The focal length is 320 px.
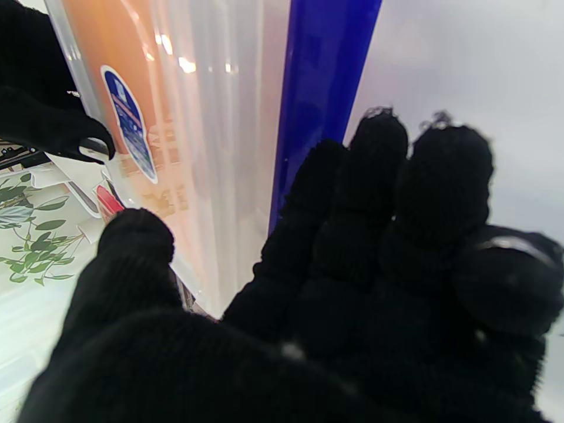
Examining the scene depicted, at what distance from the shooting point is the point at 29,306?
2.113ft

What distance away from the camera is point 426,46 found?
0.118 meters

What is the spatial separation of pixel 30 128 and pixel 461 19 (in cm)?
21.9

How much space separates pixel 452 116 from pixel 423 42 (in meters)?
0.031

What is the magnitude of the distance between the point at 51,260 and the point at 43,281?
51mm

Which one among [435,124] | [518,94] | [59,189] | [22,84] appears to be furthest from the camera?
[59,189]

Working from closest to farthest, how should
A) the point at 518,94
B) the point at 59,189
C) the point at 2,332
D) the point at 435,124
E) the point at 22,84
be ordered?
1. the point at 518,94
2. the point at 435,124
3. the point at 22,84
4. the point at 2,332
5. the point at 59,189

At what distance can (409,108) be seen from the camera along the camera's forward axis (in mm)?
134

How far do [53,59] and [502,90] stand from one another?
25.4 centimetres

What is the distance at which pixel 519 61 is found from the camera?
100mm

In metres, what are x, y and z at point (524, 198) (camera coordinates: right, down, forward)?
(0.096, -0.005, 0.118)

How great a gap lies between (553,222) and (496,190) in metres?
0.023

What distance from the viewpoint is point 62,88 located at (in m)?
0.226

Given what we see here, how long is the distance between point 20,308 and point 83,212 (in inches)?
9.66

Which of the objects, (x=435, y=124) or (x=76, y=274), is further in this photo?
(x=76, y=274)

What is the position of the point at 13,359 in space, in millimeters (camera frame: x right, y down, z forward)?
(-442, 246, 565)

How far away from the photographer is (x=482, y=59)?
10.7 cm

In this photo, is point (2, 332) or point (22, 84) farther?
point (2, 332)

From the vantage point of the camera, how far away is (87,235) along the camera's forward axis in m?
0.771

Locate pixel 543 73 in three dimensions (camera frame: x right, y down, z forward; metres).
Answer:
(0.086, -0.045, 0.097)

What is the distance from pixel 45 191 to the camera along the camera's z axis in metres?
0.841

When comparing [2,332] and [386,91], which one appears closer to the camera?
[386,91]

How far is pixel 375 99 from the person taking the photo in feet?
0.469
